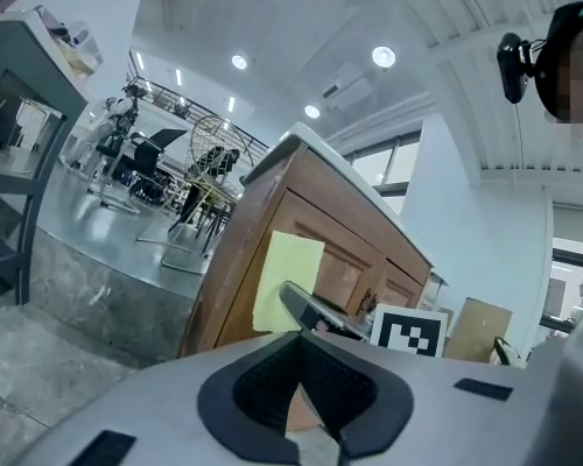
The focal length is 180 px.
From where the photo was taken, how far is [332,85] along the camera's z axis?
12.617ft

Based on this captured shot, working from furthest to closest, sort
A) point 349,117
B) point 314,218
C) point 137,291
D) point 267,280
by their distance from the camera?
point 349,117, point 137,291, point 314,218, point 267,280

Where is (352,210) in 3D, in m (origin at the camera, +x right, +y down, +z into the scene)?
(0.107, -0.041, 0.298)

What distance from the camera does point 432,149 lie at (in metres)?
2.76

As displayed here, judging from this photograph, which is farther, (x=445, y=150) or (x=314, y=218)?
(x=445, y=150)

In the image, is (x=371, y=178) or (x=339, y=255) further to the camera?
(x=371, y=178)

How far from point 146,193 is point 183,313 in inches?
158.41

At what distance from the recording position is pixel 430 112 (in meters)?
3.03

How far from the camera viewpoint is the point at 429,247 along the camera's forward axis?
222.6 cm

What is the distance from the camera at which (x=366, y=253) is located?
326 mm

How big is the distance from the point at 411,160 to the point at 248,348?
4.78 metres

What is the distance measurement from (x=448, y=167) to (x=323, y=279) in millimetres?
3582

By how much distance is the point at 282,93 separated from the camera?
4.68 m

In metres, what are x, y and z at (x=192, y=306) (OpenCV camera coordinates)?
(-0.331, 0.243, 0.514)

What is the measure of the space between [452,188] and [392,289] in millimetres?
3071

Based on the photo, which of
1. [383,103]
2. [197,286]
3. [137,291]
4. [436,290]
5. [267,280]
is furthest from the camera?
[383,103]

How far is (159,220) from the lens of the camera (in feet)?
5.50

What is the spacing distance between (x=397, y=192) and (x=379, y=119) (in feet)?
7.59

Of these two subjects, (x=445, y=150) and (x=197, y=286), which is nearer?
(x=197, y=286)

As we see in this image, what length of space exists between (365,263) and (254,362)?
1.021 feet

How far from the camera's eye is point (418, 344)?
11.0 cm

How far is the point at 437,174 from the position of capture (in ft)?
8.21

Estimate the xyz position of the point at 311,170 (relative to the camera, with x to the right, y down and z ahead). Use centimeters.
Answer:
(3.0, -9.4, 25.6)
